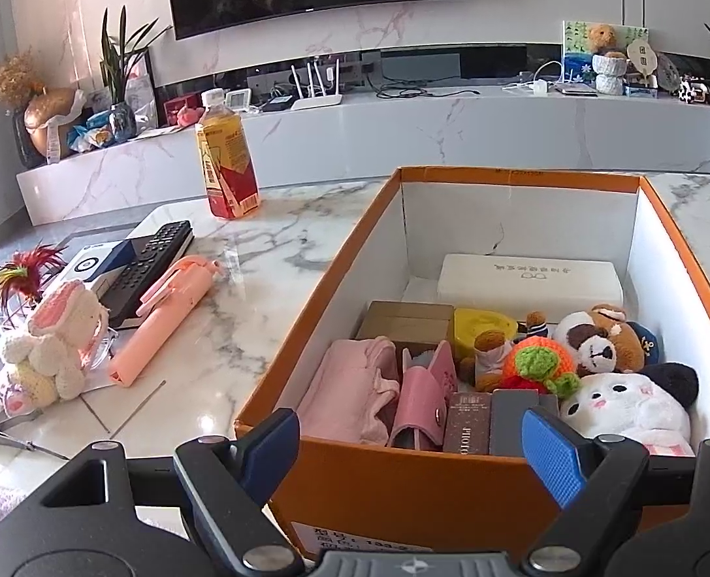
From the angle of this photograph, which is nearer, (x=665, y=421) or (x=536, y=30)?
(x=665, y=421)

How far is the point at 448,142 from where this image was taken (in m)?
1.826

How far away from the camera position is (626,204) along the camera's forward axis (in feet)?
1.201

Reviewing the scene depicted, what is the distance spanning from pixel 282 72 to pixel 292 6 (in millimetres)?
315

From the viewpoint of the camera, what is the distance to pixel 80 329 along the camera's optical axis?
39.9cm

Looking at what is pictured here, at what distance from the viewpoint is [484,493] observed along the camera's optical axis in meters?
0.163

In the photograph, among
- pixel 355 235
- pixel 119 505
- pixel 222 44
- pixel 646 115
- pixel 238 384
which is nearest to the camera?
pixel 119 505

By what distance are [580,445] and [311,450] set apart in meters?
0.108

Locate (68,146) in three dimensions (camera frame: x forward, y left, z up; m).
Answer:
(2.049, 1.444, 0.701)

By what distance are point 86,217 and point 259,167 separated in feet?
3.249

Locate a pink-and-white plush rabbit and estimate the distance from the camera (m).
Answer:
(53, 347), 0.365 m

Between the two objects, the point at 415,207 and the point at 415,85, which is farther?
the point at 415,85

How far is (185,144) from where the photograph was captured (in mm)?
1951

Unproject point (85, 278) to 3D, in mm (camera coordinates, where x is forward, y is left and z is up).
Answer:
(491, 306, 12)

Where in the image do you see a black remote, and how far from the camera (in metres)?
(151, 263), 0.538 metres

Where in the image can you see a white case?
(527, 282)

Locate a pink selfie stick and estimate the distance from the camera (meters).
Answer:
(161, 315), 0.444 meters

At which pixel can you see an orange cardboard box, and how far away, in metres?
[341, 256], 0.300 metres

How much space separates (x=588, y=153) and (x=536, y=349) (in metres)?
1.829

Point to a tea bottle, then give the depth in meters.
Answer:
[226,161], 0.639 meters

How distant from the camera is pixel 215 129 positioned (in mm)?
617

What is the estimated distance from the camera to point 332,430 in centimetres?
21.3

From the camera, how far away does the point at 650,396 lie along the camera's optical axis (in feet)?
0.701
